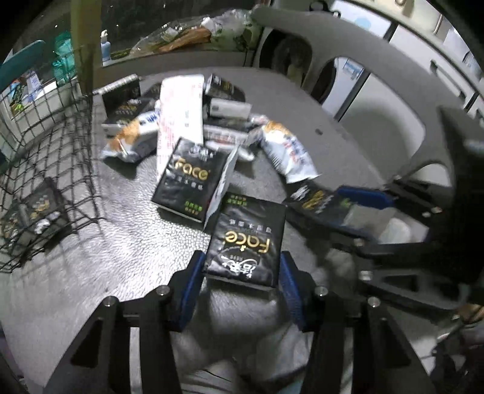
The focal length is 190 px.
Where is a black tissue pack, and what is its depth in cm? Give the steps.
Position in the image: (246, 242)
Opposite edges: (213, 232), (280, 248)
Size in the image = sqrt((280 - 213)**2 + (248 - 232)**2) = 69 px
True size ~ 4.4 cm
Distance = focal length * true size / size in the image = 190 * 4.4 / 69 = 12.1 cm
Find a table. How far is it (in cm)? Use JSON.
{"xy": [121, 242], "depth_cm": 13.8}
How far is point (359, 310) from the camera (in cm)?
6.1
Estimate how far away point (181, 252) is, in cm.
14.8
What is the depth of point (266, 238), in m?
0.117
